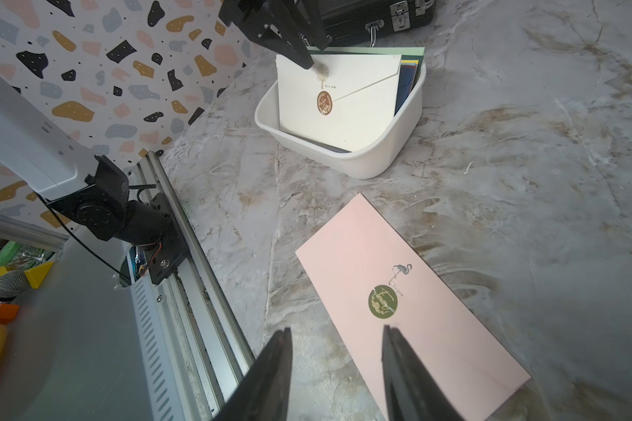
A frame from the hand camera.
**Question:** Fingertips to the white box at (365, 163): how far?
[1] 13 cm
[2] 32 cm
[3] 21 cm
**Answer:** [3]

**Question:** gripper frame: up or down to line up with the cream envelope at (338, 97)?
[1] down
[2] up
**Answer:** [2]

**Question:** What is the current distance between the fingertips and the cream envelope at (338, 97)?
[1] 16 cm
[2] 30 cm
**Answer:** [2]

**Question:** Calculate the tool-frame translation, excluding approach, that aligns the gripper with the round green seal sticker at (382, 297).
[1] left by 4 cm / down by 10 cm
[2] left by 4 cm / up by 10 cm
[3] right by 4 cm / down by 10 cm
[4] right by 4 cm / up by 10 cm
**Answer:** [3]

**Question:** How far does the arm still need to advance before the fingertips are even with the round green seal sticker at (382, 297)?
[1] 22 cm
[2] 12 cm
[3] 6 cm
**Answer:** [2]

